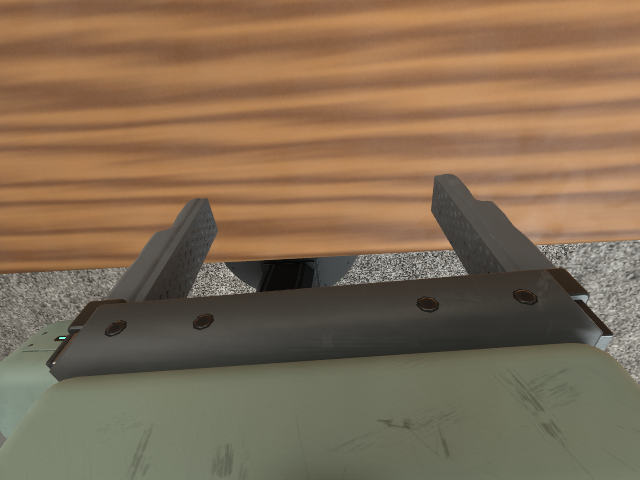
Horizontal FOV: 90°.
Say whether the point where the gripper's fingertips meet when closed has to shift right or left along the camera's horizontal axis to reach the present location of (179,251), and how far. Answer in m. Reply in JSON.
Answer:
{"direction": "left", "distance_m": 0.056}

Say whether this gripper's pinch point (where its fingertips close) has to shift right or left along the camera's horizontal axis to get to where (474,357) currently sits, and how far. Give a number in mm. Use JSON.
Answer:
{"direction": "right", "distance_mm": 28}

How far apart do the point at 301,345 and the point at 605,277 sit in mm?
1473

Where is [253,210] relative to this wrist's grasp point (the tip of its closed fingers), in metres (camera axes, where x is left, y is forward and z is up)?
(0.062, 0.136, 0.009)

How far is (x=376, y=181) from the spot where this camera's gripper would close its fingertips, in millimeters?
130

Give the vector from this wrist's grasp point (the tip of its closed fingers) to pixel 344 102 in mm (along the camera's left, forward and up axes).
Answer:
(-19, 90, 90)

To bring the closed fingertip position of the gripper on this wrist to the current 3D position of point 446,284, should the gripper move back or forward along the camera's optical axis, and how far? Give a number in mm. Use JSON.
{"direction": "back", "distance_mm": 88}

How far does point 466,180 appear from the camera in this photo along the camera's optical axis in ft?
0.90

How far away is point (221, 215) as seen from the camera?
303 mm

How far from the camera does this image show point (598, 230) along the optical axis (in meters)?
0.28

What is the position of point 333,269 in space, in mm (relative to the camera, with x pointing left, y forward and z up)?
(-38, 914, -84)

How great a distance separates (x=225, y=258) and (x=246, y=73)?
170 mm

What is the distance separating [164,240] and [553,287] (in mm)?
127

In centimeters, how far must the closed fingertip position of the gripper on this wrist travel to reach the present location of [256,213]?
15.0

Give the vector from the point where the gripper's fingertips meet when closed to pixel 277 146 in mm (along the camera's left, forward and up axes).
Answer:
(36, 109, 61)

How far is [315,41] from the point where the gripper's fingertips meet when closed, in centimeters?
14.8

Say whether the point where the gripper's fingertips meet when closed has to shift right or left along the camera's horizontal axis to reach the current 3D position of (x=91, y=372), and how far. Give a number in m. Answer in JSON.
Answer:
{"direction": "left", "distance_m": 0.048}

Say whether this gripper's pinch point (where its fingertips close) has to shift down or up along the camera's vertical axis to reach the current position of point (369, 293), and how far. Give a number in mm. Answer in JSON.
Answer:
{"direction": "down", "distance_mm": 31}

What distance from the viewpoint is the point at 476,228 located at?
0.376 ft

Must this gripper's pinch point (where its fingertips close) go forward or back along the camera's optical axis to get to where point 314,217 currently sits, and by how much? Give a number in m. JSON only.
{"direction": "forward", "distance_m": 0.135}
